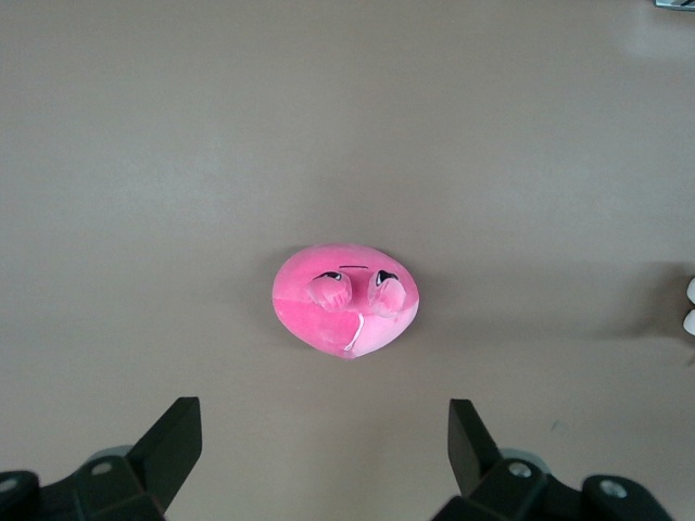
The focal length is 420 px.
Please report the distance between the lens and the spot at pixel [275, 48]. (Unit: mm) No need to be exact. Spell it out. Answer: five hundred ninety millimetres
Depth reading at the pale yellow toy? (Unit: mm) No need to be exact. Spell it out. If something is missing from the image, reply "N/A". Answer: N/A
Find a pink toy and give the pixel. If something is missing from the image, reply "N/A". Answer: [345, 302]
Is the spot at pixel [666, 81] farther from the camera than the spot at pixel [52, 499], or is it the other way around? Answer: the spot at pixel [666, 81]
